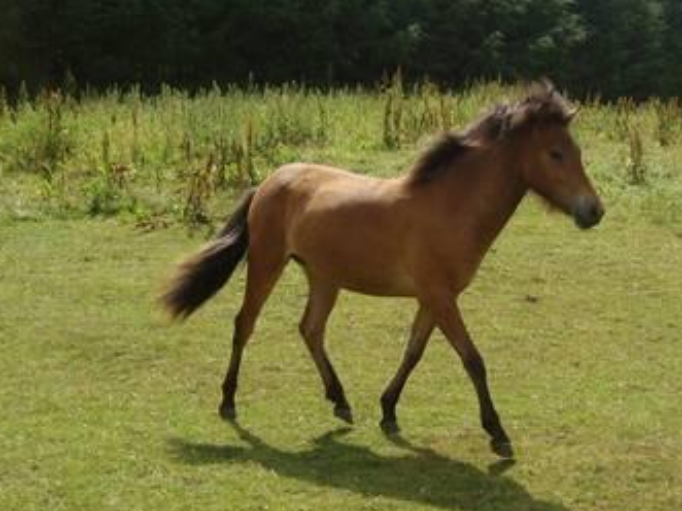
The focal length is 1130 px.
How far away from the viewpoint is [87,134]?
54.6 ft

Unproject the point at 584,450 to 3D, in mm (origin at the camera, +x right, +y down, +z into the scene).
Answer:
(1414, 1131, 6507)

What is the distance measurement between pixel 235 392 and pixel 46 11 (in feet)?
69.8

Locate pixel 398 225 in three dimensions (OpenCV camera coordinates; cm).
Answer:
(35, -18, 677)

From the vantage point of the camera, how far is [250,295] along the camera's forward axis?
7555 millimetres

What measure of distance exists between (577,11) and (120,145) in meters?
24.5

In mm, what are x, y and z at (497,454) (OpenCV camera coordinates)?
(907, 1149, 6494)

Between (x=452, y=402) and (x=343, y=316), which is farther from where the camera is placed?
(x=343, y=316)

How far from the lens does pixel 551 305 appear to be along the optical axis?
1021 cm

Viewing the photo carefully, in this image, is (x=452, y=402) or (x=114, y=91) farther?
(x=114, y=91)

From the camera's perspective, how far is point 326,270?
7.11 metres

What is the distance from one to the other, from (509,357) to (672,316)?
2.00 meters

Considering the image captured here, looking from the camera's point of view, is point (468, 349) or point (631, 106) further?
point (631, 106)

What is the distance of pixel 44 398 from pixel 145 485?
6.09ft

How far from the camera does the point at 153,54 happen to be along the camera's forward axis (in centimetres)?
2768

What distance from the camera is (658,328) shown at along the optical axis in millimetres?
9405

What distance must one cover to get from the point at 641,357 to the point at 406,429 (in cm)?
246

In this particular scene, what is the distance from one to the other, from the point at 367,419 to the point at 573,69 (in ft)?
98.7

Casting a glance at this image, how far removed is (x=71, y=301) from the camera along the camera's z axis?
33.9 ft

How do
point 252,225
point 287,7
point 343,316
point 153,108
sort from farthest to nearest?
point 287,7, point 153,108, point 343,316, point 252,225

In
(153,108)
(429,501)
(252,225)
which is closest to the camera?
(429,501)

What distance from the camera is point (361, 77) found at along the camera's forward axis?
3104 cm

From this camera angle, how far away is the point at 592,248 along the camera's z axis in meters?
12.4
